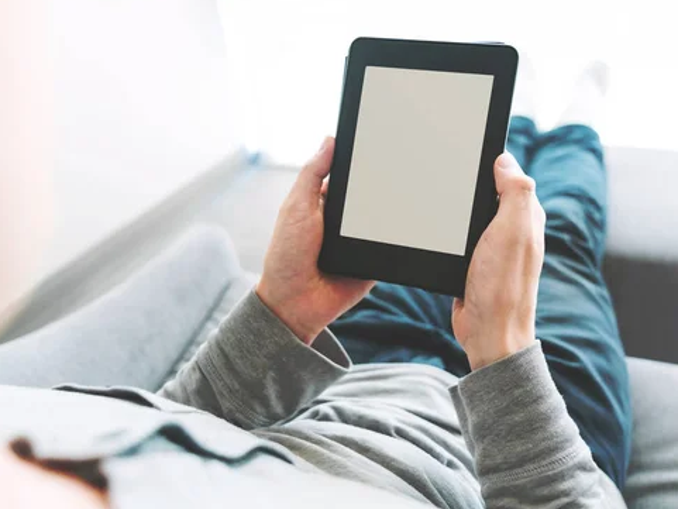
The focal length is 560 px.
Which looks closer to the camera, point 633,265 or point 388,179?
point 388,179

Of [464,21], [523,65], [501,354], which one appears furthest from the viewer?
[464,21]

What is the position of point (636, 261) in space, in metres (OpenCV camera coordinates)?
(0.52, 0.01, 0.95)

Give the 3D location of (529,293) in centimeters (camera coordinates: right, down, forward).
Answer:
(18, 4, 51)

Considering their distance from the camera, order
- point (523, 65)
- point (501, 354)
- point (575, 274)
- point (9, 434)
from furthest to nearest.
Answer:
point (523, 65) → point (575, 274) → point (501, 354) → point (9, 434)

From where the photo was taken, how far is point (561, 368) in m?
0.69

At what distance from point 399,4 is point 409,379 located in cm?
155

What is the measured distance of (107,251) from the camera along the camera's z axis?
180 centimetres

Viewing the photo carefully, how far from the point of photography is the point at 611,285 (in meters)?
0.98

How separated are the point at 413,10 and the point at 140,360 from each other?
1.54 m

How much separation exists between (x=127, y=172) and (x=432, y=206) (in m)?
1.49

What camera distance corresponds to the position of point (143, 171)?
1.88 metres

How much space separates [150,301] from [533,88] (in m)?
1.03

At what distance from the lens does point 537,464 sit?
458 millimetres

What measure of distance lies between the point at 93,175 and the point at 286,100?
82 centimetres

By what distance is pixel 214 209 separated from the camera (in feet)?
6.73

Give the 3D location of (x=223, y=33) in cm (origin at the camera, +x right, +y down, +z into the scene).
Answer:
(-44, -85, 216)

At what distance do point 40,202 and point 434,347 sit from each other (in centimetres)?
52

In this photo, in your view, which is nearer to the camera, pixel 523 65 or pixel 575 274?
pixel 575 274

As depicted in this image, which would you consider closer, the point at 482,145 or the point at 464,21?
the point at 482,145

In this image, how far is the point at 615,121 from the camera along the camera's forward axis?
71.2 inches

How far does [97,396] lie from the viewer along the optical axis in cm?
47

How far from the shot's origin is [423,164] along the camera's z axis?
0.56 metres
